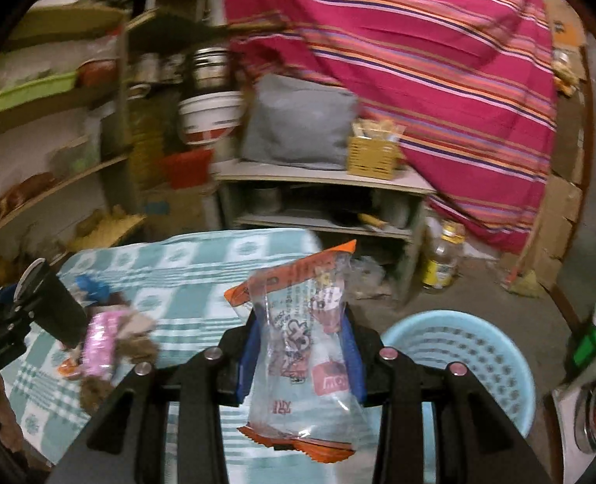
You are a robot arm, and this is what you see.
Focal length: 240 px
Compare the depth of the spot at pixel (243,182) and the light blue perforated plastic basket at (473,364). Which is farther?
The spot at pixel (243,182)
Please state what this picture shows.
The picture shows a black gripper holding a clear and orange plastic packet in a cluttered room, with a checked cloth and a light blue perforated basket nearby.
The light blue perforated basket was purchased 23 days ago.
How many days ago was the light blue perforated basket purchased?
The basket was purchased 23 days ago.
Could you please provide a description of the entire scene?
The scene is a cluttered indoor space with shelves of assorted items on the left and a bright pink striped cloth hanging at the back. A surface covered with a green and white checked cloth holds several small objects, while a low shelving unit behind it supports a grey bag-like item and a yellow basket. In the foreground, a black gripper with blue inner pads holds a clear and orange plastic packet.
